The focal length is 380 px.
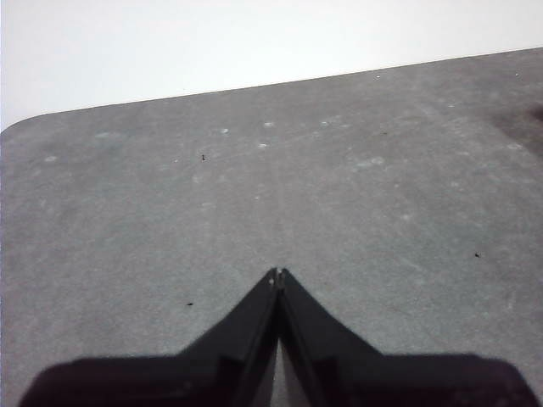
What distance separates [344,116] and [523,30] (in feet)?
1.45

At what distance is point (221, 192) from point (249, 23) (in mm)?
377

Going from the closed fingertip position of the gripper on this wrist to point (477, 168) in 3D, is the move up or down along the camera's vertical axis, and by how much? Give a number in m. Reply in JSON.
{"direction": "up", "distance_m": 0.064}

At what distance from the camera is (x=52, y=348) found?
0.26 metres

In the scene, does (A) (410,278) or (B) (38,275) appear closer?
(A) (410,278)

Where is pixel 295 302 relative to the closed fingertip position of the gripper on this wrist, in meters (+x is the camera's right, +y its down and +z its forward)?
(0.005, 0.000, -0.028)

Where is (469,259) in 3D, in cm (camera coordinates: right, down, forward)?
(14.3, 4.1, 29.0)

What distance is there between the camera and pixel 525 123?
0.47 m

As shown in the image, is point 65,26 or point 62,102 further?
point 62,102

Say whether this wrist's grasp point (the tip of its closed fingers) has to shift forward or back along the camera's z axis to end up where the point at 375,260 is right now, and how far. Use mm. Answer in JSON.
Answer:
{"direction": "forward", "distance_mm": 166}

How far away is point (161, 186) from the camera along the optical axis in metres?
0.43

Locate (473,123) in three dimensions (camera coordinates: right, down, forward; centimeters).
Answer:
(24.7, -10.2, 49.0)

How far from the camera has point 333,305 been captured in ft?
0.87

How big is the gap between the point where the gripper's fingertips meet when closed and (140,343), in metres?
0.17

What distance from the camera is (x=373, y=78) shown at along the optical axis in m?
0.68

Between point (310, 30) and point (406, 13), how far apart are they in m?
0.17

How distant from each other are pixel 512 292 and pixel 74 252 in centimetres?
35.1

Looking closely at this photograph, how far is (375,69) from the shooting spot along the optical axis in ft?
2.36

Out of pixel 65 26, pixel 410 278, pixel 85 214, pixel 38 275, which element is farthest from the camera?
pixel 65 26

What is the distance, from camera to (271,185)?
0.41 metres

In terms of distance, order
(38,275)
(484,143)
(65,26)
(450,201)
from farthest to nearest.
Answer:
1. (65,26)
2. (484,143)
3. (450,201)
4. (38,275)

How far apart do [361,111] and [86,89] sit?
0.47 m

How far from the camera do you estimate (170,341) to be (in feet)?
0.84

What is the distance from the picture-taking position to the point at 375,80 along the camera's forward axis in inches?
26.54

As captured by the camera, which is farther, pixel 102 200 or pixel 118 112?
pixel 118 112

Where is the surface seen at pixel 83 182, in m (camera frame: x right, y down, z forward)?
(-0.231, -0.025, 0.459)

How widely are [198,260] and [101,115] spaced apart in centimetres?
46.6
